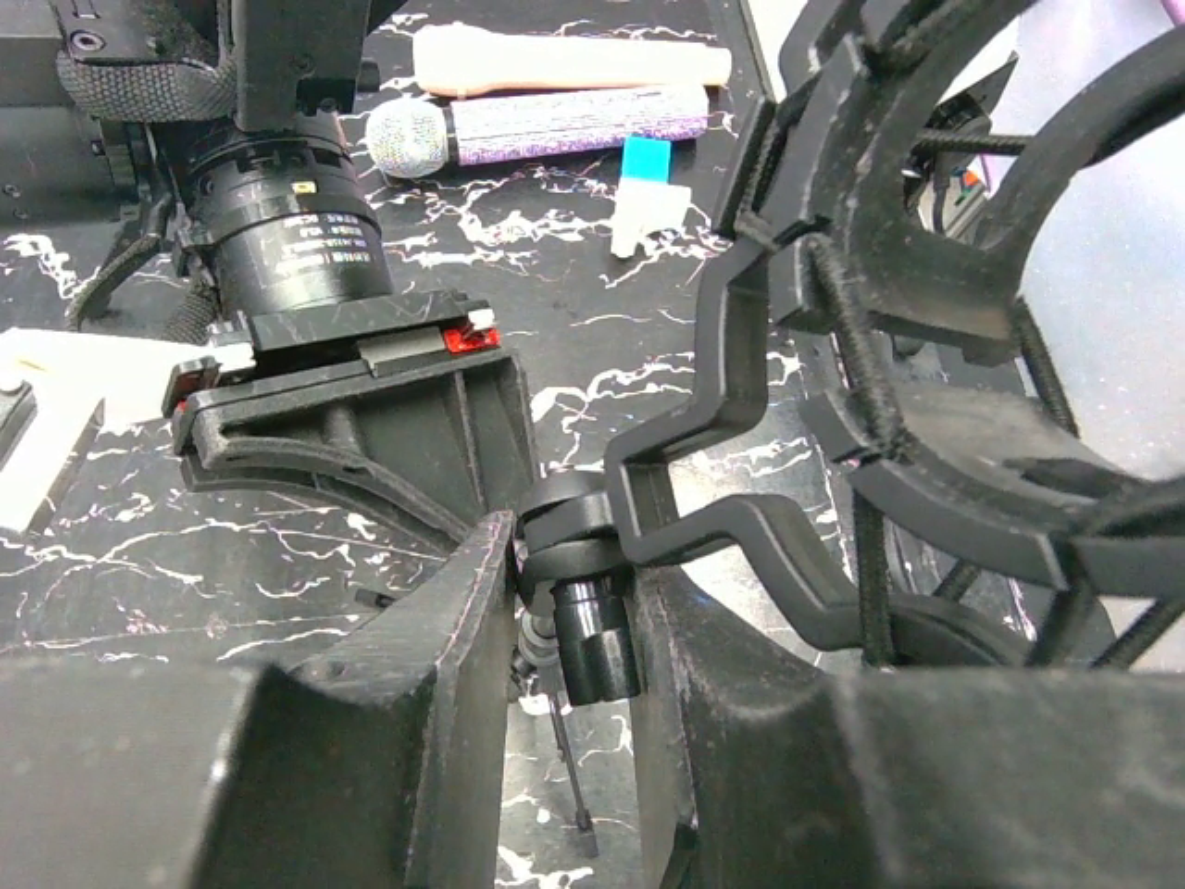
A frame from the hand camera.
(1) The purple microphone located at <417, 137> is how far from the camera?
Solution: 47.5 cm.
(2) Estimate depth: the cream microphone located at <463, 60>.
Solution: 51.0 cm.
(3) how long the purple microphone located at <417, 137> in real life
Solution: 23.9 cm.
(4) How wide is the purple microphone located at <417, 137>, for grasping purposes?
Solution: 4.0 cm.
